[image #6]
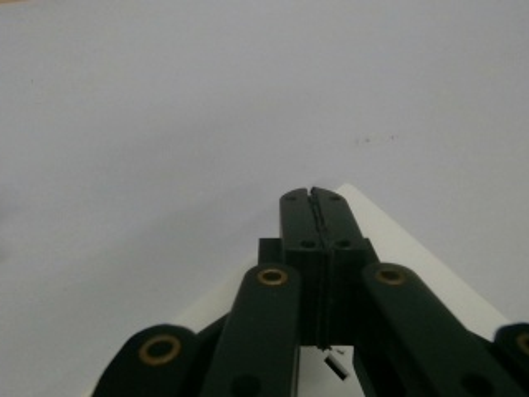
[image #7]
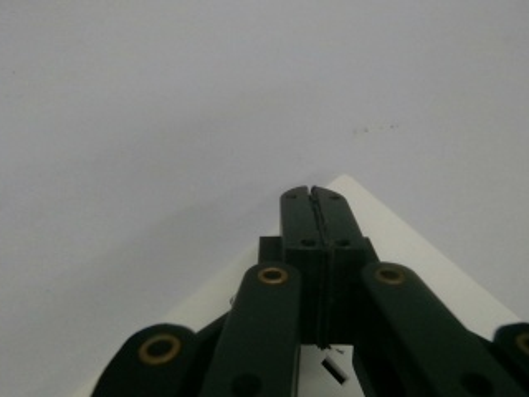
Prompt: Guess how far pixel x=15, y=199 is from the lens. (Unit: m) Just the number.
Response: 0.141

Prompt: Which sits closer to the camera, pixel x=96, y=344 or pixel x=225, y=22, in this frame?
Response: pixel x=96, y=344

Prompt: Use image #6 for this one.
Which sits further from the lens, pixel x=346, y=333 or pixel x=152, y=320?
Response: pixel x=152, y=320

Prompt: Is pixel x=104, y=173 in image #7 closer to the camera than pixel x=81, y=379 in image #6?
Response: Nope

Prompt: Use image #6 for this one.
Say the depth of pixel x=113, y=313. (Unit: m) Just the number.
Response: 0.129

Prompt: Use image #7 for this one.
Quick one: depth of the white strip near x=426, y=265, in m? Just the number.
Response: 0.116

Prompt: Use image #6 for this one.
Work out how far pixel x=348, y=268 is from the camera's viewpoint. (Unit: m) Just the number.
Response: 0.080

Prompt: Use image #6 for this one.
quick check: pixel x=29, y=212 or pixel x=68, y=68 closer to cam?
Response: pixel x=29, y=212

